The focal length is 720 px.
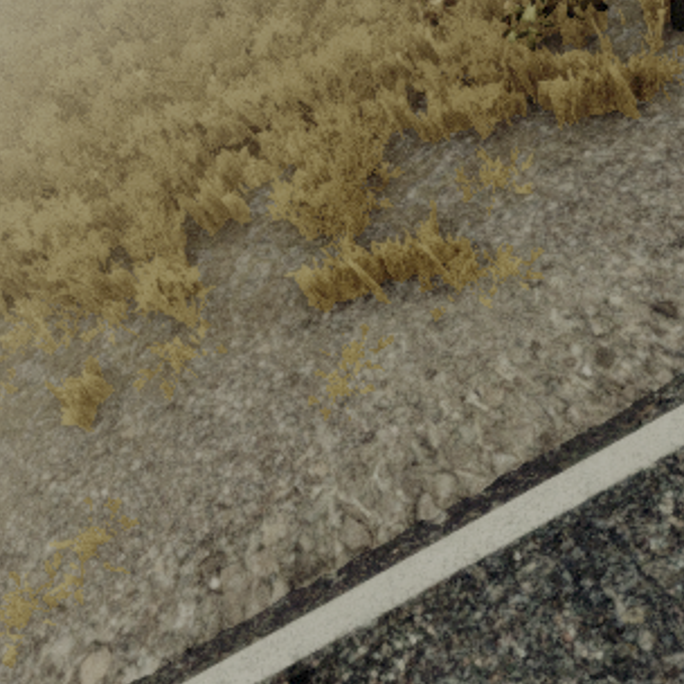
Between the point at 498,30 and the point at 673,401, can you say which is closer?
the point at 673,401

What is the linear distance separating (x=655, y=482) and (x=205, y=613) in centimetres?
217

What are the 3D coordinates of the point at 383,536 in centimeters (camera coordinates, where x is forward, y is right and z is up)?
(357, 19, -88)

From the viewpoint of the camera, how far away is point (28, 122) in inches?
313

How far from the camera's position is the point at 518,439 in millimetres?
3607

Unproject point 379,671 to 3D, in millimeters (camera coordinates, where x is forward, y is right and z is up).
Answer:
(3113, 144, -1280)

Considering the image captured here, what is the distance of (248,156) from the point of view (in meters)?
6.21

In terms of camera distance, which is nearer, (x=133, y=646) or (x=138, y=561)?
(x=133, y=646)

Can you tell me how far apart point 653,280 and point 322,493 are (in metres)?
2.08

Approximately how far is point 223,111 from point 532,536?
500cm

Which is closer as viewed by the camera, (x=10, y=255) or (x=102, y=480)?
(x=102, y=480)

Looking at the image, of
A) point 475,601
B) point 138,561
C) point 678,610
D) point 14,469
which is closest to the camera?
point 678,610

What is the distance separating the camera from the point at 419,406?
3.97 m

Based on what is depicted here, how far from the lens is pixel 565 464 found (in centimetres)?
334

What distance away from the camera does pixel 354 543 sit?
3.62 metres

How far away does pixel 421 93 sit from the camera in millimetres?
5809

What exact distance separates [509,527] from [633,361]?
106 cm

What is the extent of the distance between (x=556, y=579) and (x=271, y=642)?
1260mm

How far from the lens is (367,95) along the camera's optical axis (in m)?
6.11

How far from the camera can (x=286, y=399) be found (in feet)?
14.3

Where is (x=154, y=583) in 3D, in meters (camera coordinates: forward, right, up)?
(3.95, -0.98, -1.21)

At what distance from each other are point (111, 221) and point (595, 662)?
5.20 m

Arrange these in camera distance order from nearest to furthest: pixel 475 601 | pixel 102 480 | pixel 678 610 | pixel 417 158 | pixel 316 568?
pixel 678 610 → pixel 475 601 → pixel 316 568 → pixel 102 480 → pixel 417 158
